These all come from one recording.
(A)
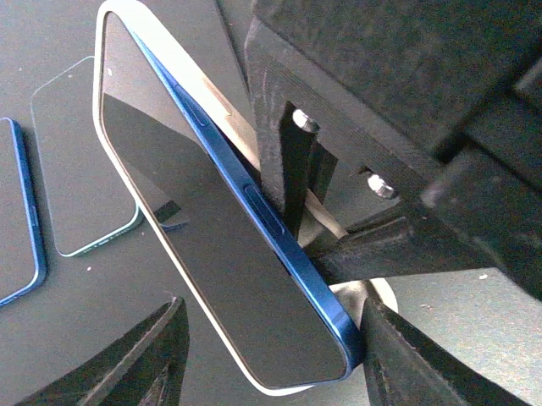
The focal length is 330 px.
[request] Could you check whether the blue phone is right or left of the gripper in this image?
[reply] left
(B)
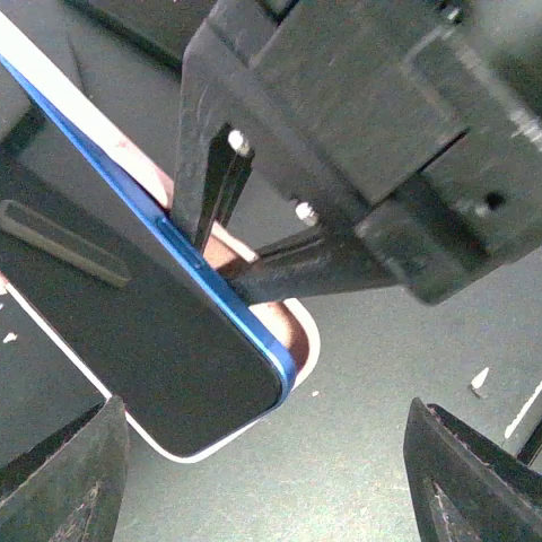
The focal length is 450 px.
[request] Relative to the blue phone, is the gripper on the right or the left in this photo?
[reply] right
